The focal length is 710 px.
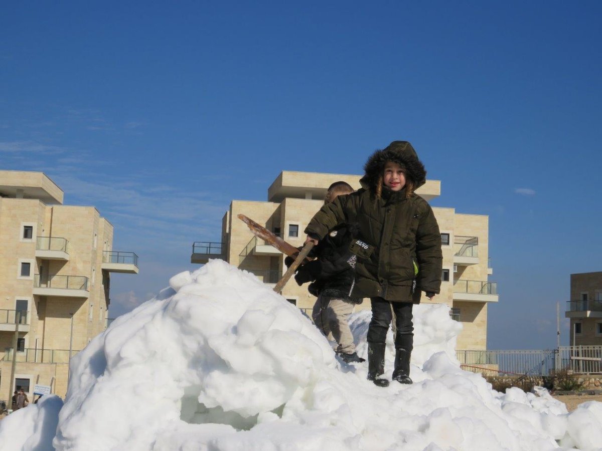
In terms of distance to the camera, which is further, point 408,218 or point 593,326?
point 593,326

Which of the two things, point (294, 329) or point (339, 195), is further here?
point (339, 195)

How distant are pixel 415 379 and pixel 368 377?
20.6 inches

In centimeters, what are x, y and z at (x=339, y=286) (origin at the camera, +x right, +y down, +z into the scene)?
(29, 45, 528)

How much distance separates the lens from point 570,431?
4.83 meters

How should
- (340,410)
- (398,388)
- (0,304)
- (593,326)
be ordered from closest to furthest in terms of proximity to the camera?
(340,410) → (398,388) → (0,304) → (593,326)

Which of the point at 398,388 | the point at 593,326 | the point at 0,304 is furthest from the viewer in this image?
the point at 593,326

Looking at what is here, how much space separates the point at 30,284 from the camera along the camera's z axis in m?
37.7

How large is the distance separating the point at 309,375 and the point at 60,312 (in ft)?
125

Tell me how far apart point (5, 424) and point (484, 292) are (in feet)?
130

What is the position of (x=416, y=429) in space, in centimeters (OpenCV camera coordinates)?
(62, 111, 384)

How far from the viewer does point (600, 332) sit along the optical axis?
164 ft

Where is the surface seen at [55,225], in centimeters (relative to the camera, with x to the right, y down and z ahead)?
(-1383, 1, 3991)

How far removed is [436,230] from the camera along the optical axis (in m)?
4.86

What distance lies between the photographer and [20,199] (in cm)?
3828

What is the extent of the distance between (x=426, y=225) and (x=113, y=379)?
7.51 ft

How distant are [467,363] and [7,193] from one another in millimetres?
28192

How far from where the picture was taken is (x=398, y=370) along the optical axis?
470 centimetres

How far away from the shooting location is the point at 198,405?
3.84 metres

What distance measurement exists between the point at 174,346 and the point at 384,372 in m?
1.58

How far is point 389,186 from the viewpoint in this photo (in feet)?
15.9

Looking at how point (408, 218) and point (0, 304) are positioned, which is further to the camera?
point (0, 304)

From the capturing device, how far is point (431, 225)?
4852 millimetres
